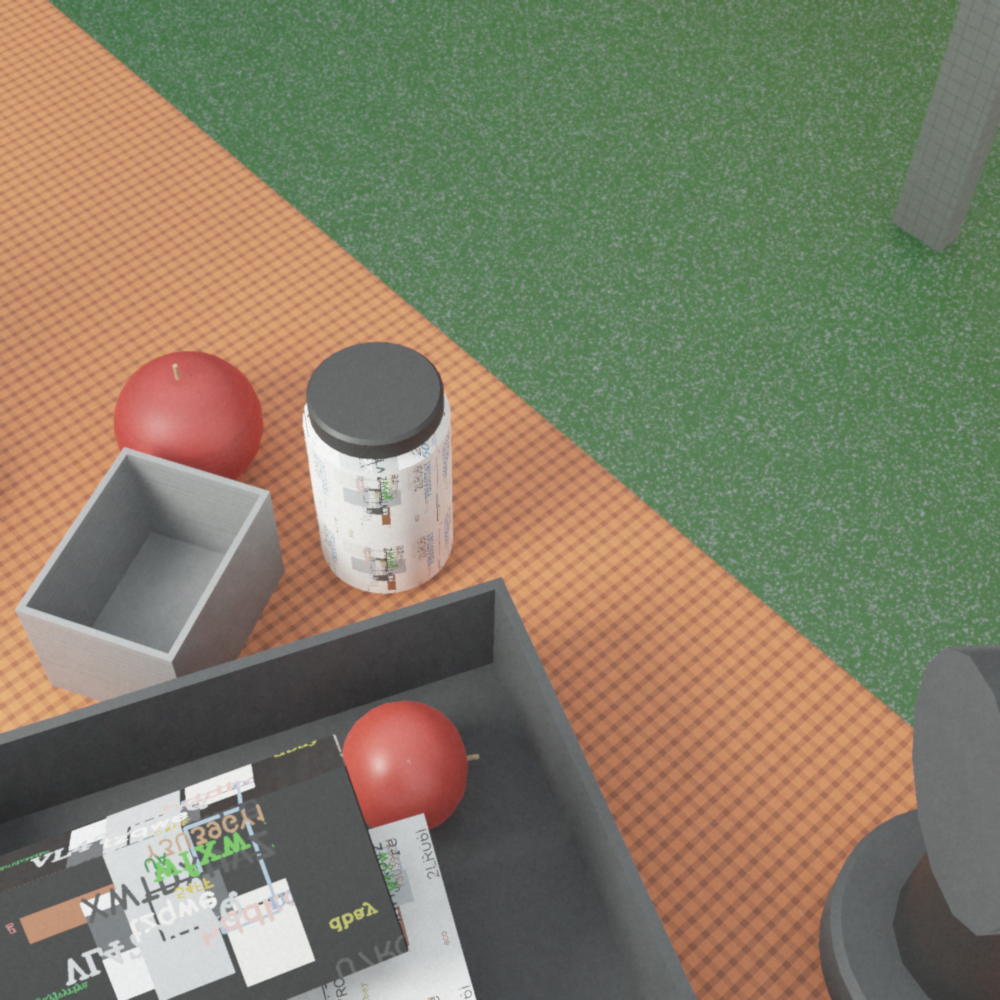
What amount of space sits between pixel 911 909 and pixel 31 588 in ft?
1.446

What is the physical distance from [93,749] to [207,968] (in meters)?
0.156

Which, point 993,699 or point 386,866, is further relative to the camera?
point 386,866

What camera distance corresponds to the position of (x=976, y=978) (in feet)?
1.901

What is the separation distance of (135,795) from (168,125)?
53.4 cm

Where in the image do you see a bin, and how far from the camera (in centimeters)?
[153,579], 78.0 centimeters

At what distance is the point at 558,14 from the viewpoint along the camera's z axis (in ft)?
8.451

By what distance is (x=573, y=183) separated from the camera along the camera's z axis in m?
2.294

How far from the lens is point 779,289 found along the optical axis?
2153 mm

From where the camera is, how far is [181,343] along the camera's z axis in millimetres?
893

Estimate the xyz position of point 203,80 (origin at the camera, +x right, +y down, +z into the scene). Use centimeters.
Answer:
(-51.9, -73.4, 244.1)

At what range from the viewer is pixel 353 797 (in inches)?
21.92

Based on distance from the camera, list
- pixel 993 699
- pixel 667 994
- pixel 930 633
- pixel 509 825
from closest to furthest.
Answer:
1. pixel 993 699
2. pixel 667 994
3. pixel 509 825
4. pixel 930 633

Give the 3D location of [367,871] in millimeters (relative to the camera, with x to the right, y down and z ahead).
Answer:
(-53, 150, 563)

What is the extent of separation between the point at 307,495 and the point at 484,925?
0.915 feet

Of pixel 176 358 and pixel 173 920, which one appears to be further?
pixel 176 358

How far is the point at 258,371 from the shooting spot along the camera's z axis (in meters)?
0.879

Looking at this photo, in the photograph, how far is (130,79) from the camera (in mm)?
1055
